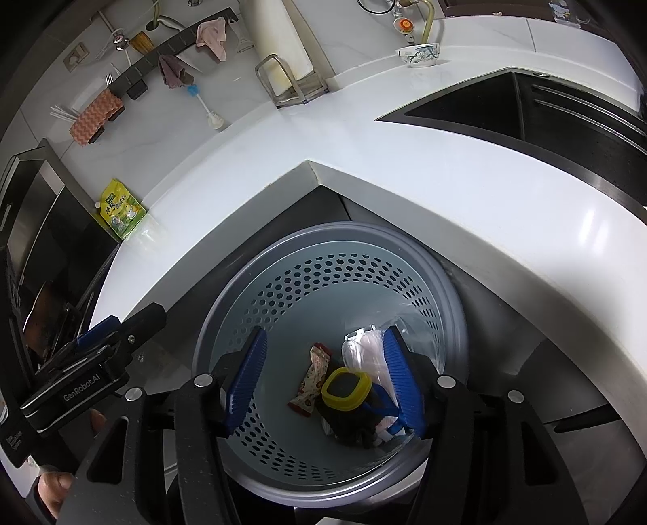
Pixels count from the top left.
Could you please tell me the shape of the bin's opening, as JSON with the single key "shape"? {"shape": "round"}
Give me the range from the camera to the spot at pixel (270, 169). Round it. Roughly 0.27 m from the viewpoint.
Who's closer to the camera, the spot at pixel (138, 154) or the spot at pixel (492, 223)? The spot at pixel (492, 223), by the look of it.
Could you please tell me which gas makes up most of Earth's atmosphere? Nitrogen
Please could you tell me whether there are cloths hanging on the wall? Yes, a few cloths are hanging from the rail on the wall.
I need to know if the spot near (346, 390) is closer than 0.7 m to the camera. yes
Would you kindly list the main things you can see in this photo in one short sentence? I can see a grey perforated basket with rubbish in it, a white countertop, a black sink, a paper towel roll, a small yellow-green packet, a wall rail with hanging cloths, and black gripper jaws with blue pads.
